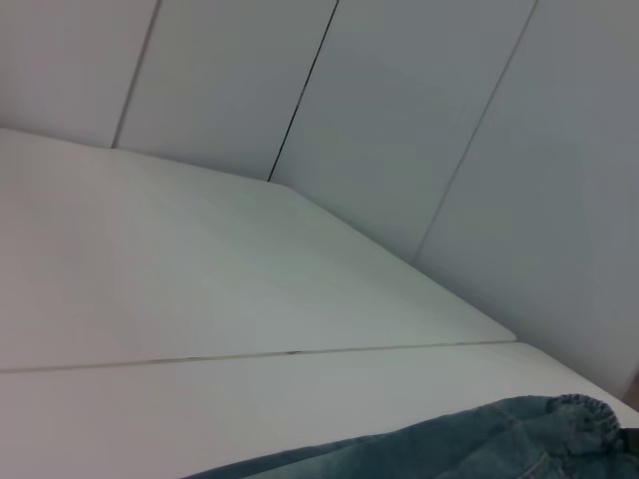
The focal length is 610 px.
Of point 22,332 and point 459,149, the one sitting further away is point 459,149.
From the viewpoint of this photo, point 70,205 is 0.679m away.
The estimated distance from point 459,149 to point 16,68 is 0.696m.
Of point 16,68 and point 481,451, nearest the camera position is point 481,451.
From where the picture was taken, point 169,62 is about 1.004m away.
